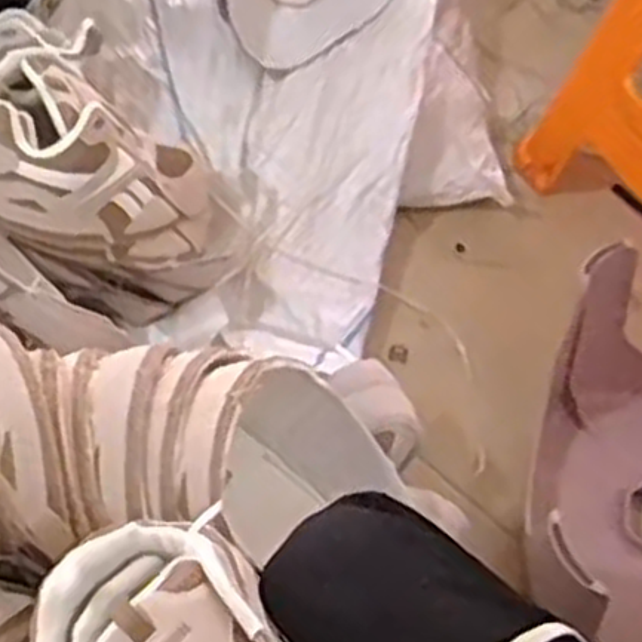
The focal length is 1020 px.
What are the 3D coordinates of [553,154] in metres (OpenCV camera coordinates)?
(0.239, -0.170, 1.130)

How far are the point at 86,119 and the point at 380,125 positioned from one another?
0.36 meters

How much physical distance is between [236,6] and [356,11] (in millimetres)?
124

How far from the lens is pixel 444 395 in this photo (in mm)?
1001

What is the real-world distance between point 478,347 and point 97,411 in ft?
1.91

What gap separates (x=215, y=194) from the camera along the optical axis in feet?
3.35

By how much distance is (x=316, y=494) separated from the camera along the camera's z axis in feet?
2.26

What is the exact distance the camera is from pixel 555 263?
1.13 meters

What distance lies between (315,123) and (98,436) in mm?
572

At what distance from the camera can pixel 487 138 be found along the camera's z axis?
114.1 cm

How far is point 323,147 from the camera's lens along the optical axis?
3.479 ft

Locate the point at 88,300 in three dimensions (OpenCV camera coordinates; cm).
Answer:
(-21.8, -1.9, 93.8)

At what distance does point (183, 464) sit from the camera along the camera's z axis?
1.850 feet

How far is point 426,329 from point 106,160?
1.212 feet

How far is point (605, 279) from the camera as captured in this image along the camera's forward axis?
90.2cm

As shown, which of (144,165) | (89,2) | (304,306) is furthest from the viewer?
(89,2)

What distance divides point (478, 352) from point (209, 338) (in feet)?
0.94

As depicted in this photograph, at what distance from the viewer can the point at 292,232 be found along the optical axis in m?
1.04

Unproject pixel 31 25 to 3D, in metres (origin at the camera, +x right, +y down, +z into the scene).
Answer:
(-0.287, -0.290, 1.006)

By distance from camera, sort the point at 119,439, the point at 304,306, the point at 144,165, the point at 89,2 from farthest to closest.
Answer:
the point at 89,2 > the point at 304,306 > the point at 144,165 > the point at 119,439

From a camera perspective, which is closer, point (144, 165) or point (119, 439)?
point (119, 439)

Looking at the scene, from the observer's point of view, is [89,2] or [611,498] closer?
[611,498]
